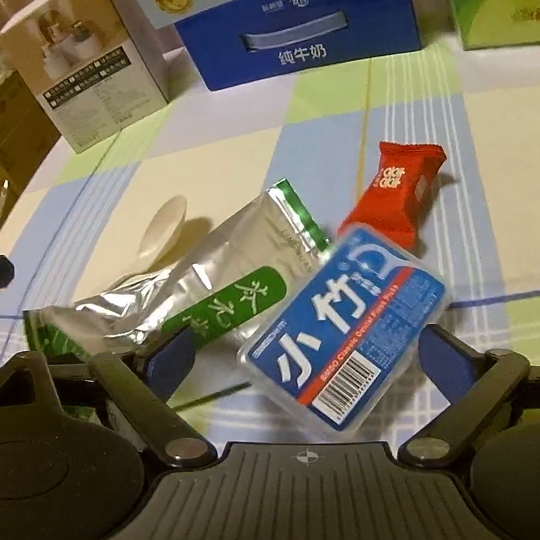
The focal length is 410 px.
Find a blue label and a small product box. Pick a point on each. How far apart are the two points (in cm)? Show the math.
Blue label: at (352, 323), depth ≈ 15.7 cm
Small product box: at (355, 12), depth ≈ 32.9 cm
Difference across the image ≈ 23.2 cm
Depth difference = 32.9 - 15.7 = 17.2 cm
Total distance = sqrt(difference across the image^2 + depth difference^2) = sqrt(23.2^2 + 17.2^2) = 28.9 cm
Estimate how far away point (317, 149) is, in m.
0.294
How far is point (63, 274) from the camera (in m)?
0.298
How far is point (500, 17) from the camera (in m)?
0.292
